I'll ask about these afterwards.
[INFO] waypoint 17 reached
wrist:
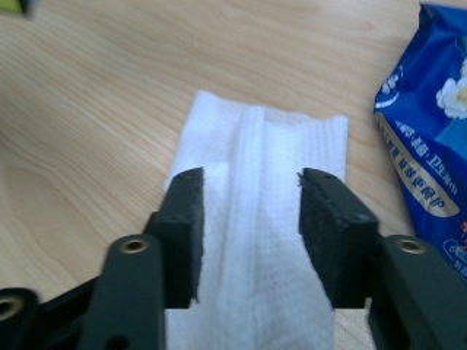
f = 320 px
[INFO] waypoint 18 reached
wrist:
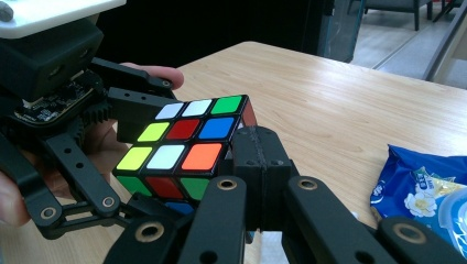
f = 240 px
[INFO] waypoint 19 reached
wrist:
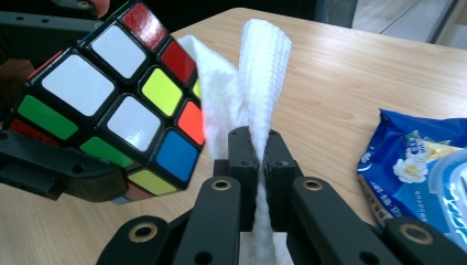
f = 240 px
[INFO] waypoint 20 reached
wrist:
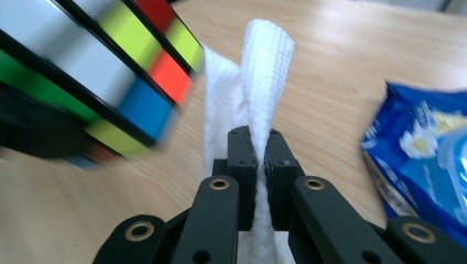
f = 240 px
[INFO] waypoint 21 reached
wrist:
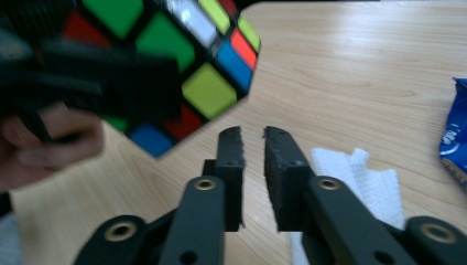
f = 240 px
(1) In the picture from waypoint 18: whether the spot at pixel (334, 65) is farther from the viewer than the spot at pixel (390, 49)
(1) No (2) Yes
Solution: 1
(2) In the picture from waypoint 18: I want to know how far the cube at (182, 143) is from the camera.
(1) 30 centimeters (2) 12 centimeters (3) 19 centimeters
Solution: 2
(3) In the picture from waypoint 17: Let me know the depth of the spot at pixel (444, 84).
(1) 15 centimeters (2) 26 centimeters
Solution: 1
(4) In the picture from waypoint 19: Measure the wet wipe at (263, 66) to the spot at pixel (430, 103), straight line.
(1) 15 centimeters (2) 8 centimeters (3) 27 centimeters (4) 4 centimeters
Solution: 3
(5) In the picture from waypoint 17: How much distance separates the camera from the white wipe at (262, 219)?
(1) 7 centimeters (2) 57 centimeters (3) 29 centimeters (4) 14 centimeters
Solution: 4
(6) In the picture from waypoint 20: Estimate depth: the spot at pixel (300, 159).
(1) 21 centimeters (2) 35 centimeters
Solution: 1
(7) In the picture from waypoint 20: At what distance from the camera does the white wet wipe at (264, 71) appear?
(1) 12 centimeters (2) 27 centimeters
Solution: 1
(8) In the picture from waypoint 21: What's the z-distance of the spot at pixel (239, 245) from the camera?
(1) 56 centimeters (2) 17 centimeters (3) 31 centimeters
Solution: 2
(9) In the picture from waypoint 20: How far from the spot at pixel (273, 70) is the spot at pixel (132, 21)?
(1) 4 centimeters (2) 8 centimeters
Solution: 2
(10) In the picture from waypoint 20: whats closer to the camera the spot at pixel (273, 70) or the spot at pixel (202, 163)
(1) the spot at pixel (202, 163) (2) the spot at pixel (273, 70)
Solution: 2
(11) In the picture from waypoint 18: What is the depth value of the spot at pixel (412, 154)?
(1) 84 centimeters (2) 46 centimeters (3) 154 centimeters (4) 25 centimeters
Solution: 4
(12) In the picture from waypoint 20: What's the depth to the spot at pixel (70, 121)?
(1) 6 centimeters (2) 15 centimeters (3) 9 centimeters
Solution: 1
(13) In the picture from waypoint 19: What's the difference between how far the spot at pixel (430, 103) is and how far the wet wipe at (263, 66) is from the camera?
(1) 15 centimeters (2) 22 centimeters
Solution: 1
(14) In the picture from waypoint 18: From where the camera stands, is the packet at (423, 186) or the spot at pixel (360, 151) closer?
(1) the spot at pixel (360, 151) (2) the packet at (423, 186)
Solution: 2
